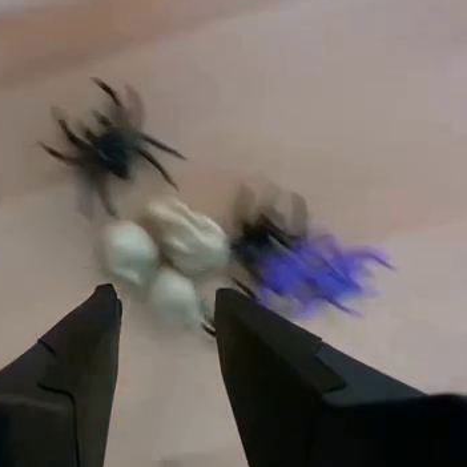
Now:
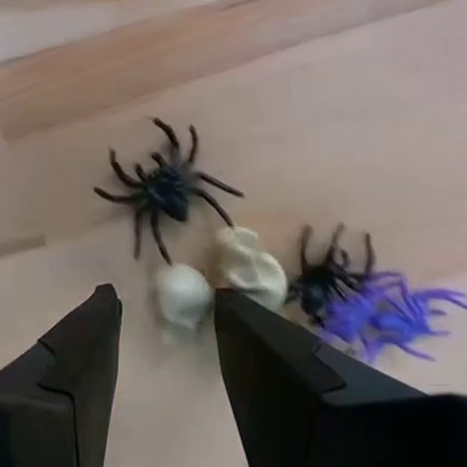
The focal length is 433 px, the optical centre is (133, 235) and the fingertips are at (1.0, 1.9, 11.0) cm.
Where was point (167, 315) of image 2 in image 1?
[113, 268]
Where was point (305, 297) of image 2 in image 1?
[245, 255]
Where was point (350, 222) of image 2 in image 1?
[282, 185]
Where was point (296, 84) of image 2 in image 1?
[232, 53]
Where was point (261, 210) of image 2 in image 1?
[200, 171]
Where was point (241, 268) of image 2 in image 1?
[185, 229]
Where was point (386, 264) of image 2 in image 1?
[318, 225]
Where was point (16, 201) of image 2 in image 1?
out of view
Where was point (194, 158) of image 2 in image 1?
[138, 120]
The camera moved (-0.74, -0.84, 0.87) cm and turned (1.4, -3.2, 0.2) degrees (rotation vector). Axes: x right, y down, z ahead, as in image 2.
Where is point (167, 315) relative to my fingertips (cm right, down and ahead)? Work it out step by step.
Match in image 1: (113, 268)
Lens distortion: small
With the camera's turn undone = (113, 268) rotated by (-1.4, 3.2, -0.2) degrees = (137, 279)
Parallax in y = 279 - 315 = -36 px
Pixels from centre = 279 - 235 = 44 px
Depth = (focal length * move down - pixels from centre * move ahead) / parallax = (433 * (-0.84) - 44 * 0.87) / (-36) = (-363.72 - 38.28) / (-36) = -402 / (-36) = 11.2 cm
Right of the camera = (x - centre x) * depth / focal length = (167 - 133) * 11.2 / 433 = 0.9 cm
Down from the camera = (y - centre y) * depth / focal length = (315 - 235) * 11.2 / 433 = 2.1 cm
From the fingertips = (right, down, depth) - fingertips = (0.9, 2.1, 11.2) - (1.0, 1.9, 11.0) = (-0.1, 0.2, 0.2) cm
Would closing now pinch that exact spot? yes
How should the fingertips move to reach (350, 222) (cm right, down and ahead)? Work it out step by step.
Match in image 1: (282, 185)
Lens distortion: small
With the camera's turn undone = (282, 185) rotated by (-1.4, 3.2, -0.2) degrees = (309, 194)
Parallax in x = 309 - 350 = -41 px
Pixels from centre = 309 - 133 = 176 px
Depth = (focal length * move right - pixels from centre * move ahead) / parallax = (433 * (-0.74) - 176 * 0.87) / (-41) = (-320.42 - 153.12) / (-41) = -473.54 / (-41) = 11.5 cm
Right of the camera = (x - centre x) * depth / focal length = (350 - 133) * 11.5 / 433 = 5.8 cm
Down from the camera = (y - centre y) * depth / focal length = (222 - 235) * 11.5 / 433 = -0.3 cm
From the fingertips = (right, down, depth) - fingertips = (5.8, -0.3, 11.5) - (1.0, 1.9, 11.0) = (4.8, -2.2, 0.5) cm
Would closing now pinch that exact spot? no
